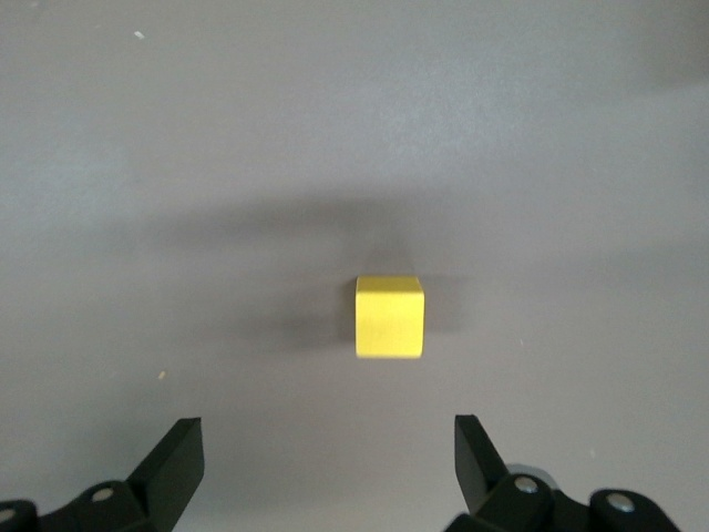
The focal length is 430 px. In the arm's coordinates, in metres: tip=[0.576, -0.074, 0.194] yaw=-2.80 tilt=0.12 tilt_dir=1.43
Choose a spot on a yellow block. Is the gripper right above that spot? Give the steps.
Yellow block: at (390, 302)
Spot straight below the gripper: (355, 286)
Gap right in the picture ≈ 0.028 m
Gap up in the picture ≈ -0.001 m
Picture right, in the arm's axes = (cos(yaw), sin(yaw)) = (cos(-2.80), sin(-2.80)) = (-0.942, -0.335)
Picture up, in the arm's axes = (-sin(yaw), cos(yaw)) = (0.335, -0.942)
Move = gap right × picture right + gap up × picture up = 0.028 × (-0.942, -0.335) + (-0.001) × (0.335, -0.942) = (-0.027, -0.008) m
Target = tip + move = (0.576, -0.074) + (-0.027, -0.008) = (0.549, -0.082) m
Distance to move = √((-0.027)² + (-0.008)²) = 0.028 m
Lined up (within 0.02 m)? 0.028 ≥ 0.02, so no
